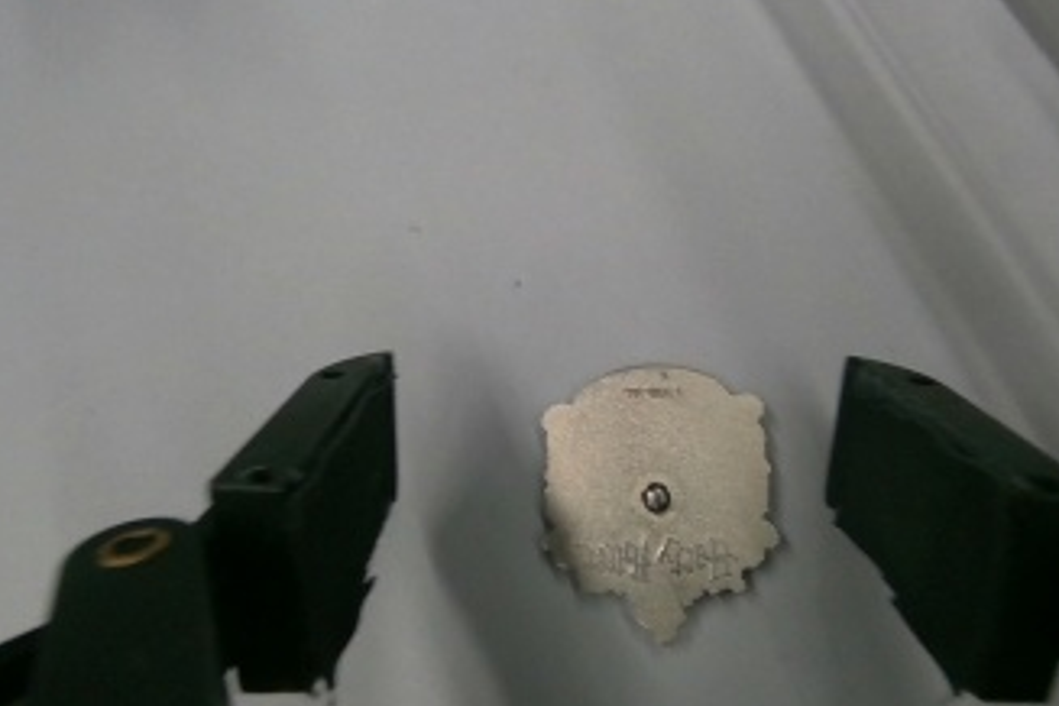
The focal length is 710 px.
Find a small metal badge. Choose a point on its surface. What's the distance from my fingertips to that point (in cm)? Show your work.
Where the fingertips would meet: pixel (598, 400), depth ≈ 11.2 cm
Small metal badge: pixel (662, 467), depth ≈ 11.0 cm
Forward = object depth - fingertip depth = 11.0 - 11.2 = -0.2 cm
Right of the fingertips ≈ 1.0 cm
Down from the fingertips ≈ 1.0 cm
Distance = √(forward² + right² + down²) = √((-0.2)² + 1.0² + 1.0²) = 1.4 cm
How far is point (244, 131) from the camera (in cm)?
14.0
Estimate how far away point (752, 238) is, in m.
0.119
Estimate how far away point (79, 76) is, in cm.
15.0
